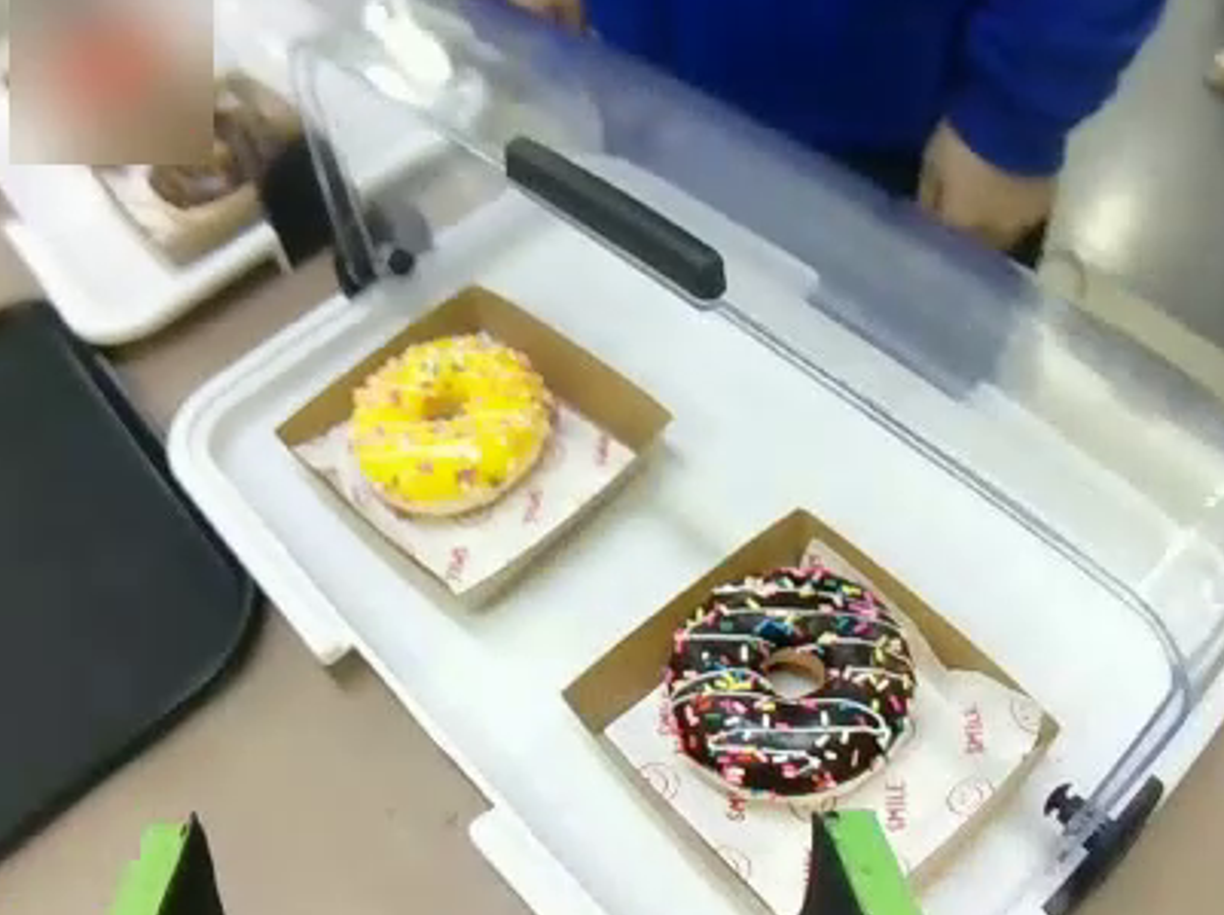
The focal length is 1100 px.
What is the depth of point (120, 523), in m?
0.538
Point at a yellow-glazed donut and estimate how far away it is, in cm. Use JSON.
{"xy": [453, 416], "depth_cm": 51.9}
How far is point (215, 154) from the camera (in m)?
0.672
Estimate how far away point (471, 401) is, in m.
0.502
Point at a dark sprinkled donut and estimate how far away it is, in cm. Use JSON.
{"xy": [779, 745], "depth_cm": 38.5}
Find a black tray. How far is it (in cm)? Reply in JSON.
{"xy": [1, 605], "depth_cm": 51.9}
